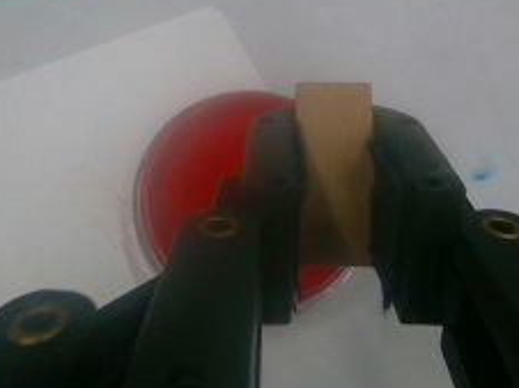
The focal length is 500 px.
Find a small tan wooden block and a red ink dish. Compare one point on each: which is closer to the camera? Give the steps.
Small tan wooden block: at (334, 106), depth ~ 10.2 cm
Red ink dish: at (196, 154), depth ~ 17.0 cm
Depths: 10.2 < 17.0
Closer: small tan wooden block
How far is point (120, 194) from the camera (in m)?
0.173
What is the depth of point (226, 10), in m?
0.213
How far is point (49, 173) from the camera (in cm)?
17.2
